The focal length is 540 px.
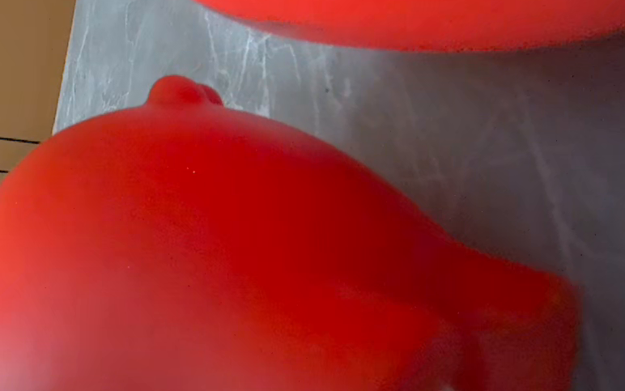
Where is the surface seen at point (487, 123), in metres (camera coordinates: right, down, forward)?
(0.033, -0.015, 0.129)

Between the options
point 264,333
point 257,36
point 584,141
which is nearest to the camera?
point 264,333

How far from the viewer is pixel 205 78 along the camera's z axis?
22.7 centimetres

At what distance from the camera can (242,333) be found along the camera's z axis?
0.226 feet

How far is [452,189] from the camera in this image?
13.5 centimetres

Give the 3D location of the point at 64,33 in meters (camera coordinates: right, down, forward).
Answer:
(-0.239, -0.147, 0.483)

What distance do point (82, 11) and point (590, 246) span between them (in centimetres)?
40.4

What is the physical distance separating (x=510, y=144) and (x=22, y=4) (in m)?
0.472

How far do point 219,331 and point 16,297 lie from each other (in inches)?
1.17

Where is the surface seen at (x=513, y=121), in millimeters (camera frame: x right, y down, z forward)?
(37, -15, 125)

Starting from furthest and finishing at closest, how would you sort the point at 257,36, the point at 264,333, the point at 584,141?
the point at 257,36 → the point at 584,141 → the point at 264,333

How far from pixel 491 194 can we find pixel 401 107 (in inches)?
1.17

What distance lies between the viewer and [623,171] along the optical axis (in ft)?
0.362

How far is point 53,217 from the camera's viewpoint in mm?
76

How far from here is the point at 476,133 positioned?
13.1 centimetres

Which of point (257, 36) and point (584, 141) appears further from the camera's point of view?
point (257, 36)

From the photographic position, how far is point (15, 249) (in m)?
0.074

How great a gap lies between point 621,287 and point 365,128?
64mm

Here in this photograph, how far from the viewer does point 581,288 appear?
0.115m

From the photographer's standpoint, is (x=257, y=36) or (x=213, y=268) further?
(x=257, y=36)

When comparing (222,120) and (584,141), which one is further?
(584,141)

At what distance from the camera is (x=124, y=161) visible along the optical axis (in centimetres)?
8.1

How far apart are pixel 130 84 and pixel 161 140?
0.775 feet
